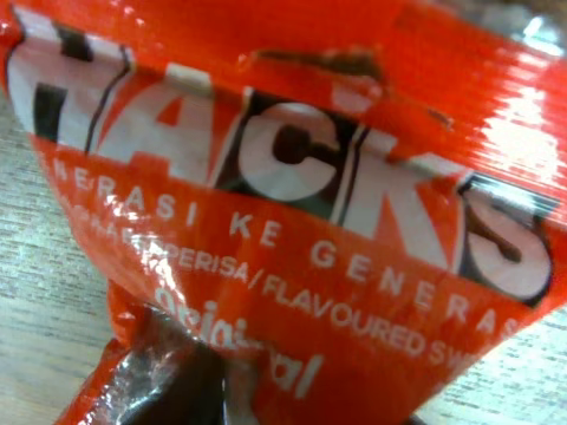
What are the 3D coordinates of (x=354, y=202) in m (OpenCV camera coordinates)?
(0.014, -0.002, 0.075)

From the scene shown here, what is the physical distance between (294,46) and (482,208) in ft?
0.176

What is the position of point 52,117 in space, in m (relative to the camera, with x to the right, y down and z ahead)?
(-0.050, -0.020, 0.080)

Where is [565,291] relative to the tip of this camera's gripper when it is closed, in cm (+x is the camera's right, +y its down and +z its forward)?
(7.3, -1.5, 0.2)

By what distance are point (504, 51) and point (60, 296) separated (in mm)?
139

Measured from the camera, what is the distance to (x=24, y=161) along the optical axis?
0.104 m

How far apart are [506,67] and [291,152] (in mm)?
47

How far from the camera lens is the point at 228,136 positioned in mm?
79

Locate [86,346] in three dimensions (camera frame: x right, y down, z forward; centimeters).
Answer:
(-6.8, 4.6, 13.0)

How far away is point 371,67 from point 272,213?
0.039 m

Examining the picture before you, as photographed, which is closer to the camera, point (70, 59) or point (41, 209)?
point (70, 59)

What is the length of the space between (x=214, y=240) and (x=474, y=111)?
61 mm

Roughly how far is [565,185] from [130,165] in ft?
0.310

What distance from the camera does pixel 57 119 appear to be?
0.262 feet

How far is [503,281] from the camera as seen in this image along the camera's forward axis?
0.244ft

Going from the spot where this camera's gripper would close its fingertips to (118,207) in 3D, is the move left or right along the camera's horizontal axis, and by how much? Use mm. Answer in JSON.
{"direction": "left", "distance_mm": 30}

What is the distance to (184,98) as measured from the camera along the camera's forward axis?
0.083 metres

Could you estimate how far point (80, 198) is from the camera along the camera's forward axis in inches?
3.08

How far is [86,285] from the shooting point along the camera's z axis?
11.9cm

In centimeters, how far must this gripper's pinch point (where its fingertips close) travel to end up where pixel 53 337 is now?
8.5

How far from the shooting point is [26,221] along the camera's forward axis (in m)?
0.112

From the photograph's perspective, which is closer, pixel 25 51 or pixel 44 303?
pixel 25 51

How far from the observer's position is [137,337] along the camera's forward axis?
0.302 ft

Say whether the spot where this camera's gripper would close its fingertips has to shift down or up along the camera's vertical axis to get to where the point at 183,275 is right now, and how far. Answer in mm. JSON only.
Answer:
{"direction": "up", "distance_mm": 23}
